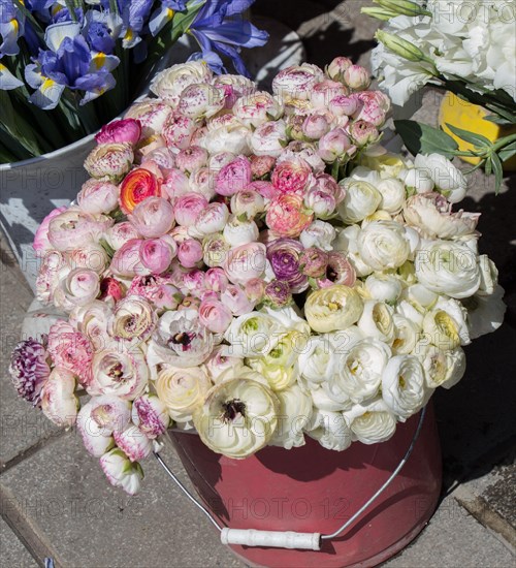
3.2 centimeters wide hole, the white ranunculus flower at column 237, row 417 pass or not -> No.
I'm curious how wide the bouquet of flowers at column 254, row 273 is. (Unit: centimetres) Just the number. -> 42.4
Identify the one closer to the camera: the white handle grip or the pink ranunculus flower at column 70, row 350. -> pink ranunculus flower
